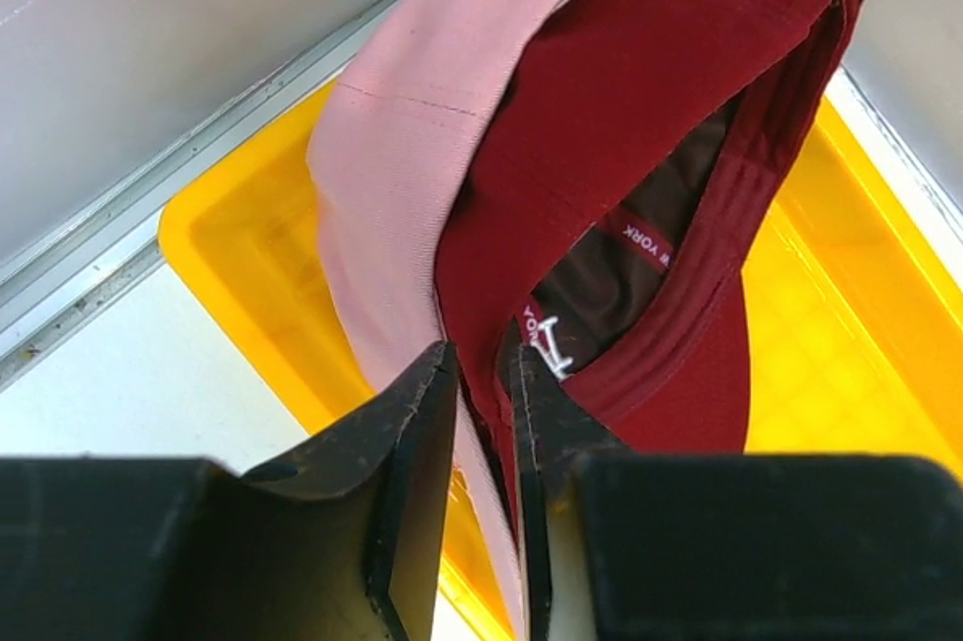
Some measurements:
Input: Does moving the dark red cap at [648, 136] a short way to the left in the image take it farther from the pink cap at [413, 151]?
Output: No.
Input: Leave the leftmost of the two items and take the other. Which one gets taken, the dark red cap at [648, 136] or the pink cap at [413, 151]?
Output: The dark red cap.
